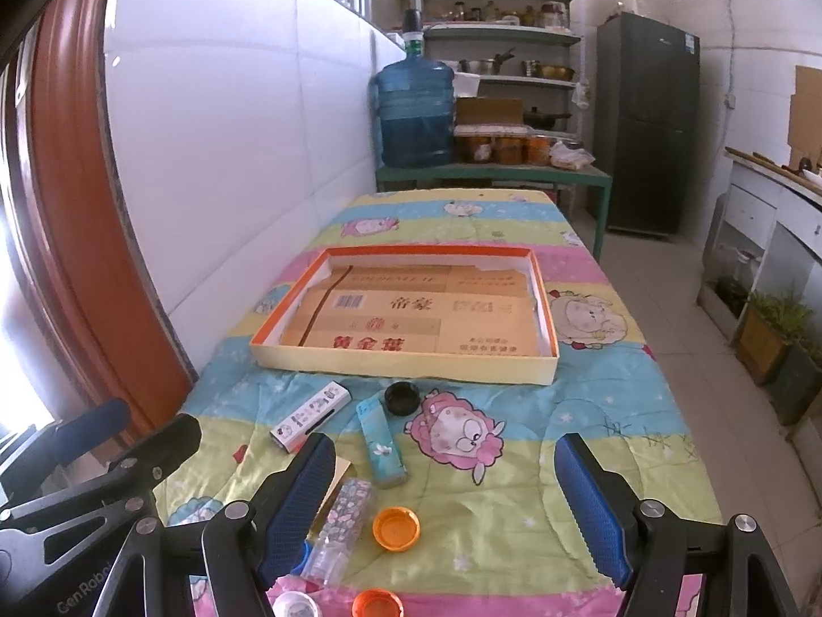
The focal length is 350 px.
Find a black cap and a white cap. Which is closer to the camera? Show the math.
Black cap: pixel (402, 398), depth ≈ 29.3 cm
White cap: pixel (296, 612), depth ≈ 15.7 cm
Comparison: 15.7 < 29.3
Answer: white cap
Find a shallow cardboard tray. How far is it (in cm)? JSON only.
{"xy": [397, 364], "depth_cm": 30.8}
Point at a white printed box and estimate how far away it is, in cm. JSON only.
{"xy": [308, 409], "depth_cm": 28.0}
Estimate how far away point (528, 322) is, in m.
0.38
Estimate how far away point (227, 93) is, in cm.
30.8
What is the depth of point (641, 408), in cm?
28.0
